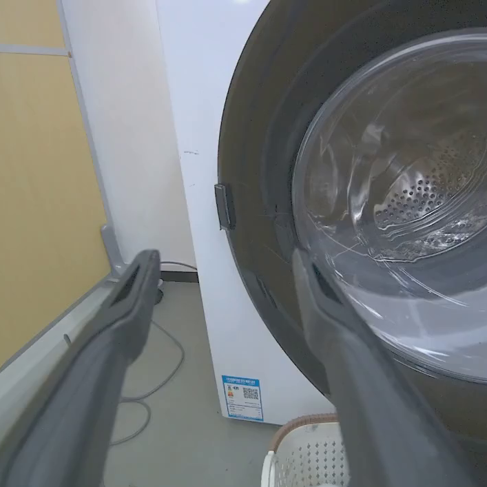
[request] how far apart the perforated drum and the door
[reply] ~70 mm
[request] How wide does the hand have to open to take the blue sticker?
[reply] ~70 mm
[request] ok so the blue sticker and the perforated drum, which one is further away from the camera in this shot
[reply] The blue sticker
